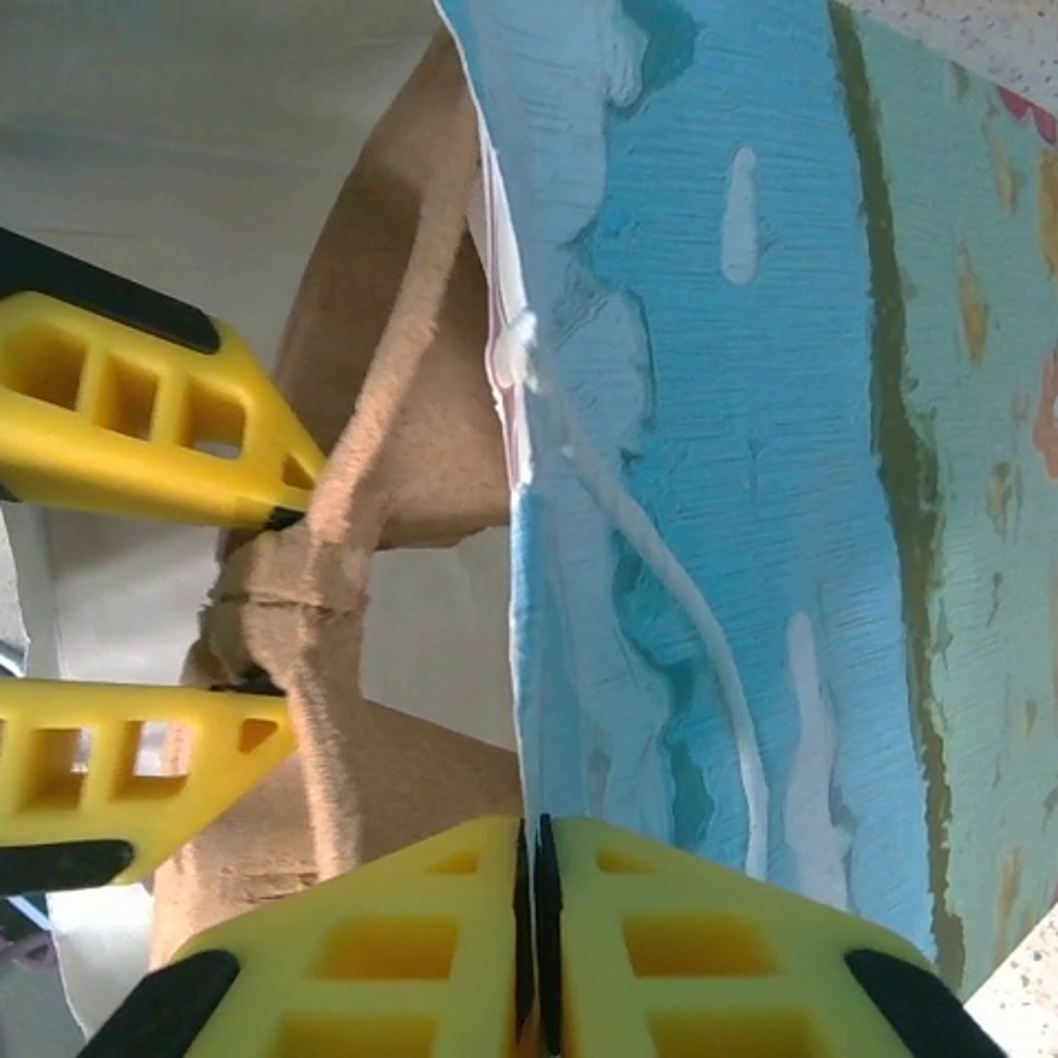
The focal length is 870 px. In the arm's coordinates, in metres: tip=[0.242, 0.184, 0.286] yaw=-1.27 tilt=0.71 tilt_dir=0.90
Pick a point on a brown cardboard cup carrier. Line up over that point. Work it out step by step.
Brown cardboard cup carrier: at (380, 369)
Spot straight below the gripper: (840, 694)
Offset right in the image: about -0.021 m
Offset up in the image: about 0.058 m
Image right, in the arm's axes = (cos(yaw), sin(yaw)) = (cos(-1.27), sin(-1.27)) = (0.296, -0.955)
Image up, in the arm's axes = (-sin(yaw), cos(yaw)) = (0.955, 0.296)
Move = offset right * image right + offset up * image up = -0.021 * (0.296, -0.955) + 0.058 * (0.955, 0.296) = (0.049, 0.037) m
New position = tip + move = (0.242, 0.184) + (0.049, 0.037) = (0.291, 0.221) m
Length of the move = sqrt(0.049^2 + 0.037^2) = 0.061 m
Already lined up (within 0.02 m)? 0.061 >= 0.02, so no
